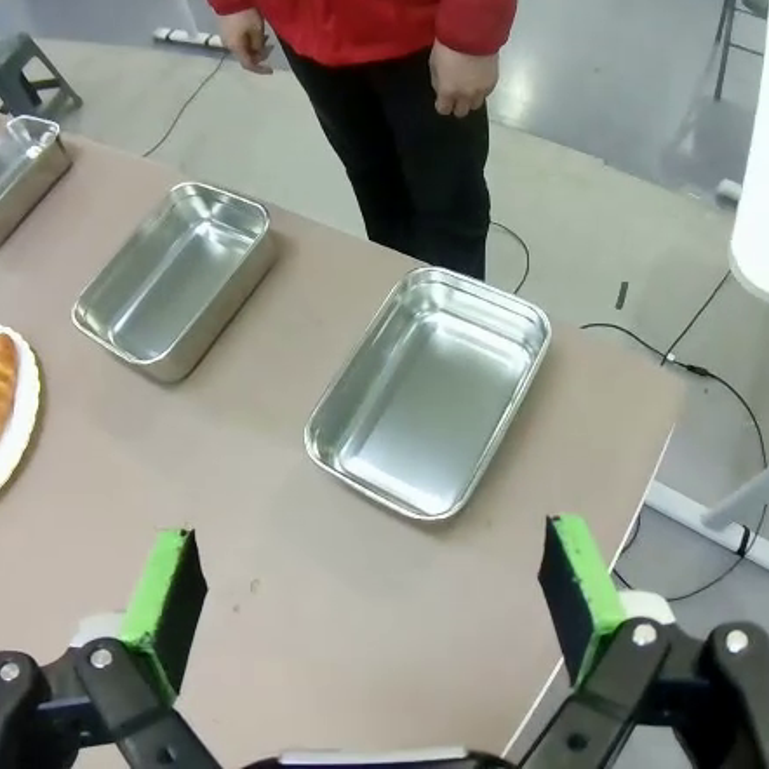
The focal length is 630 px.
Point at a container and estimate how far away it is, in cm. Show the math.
Pixel: (188, 268)
Endpoints: (119, 355), (239, 197)
Apparent size = sqrt((239 - 119)^2 + (355 - 197)^2) = 198 px
Actual size: about 18.8 cm
Distance from the camera = focal length * actual size / apparent size = 630 * 18.8 / 198 = 59.8 cm
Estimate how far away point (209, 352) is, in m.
0.56
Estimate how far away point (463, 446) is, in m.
0.47
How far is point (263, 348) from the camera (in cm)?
55.1
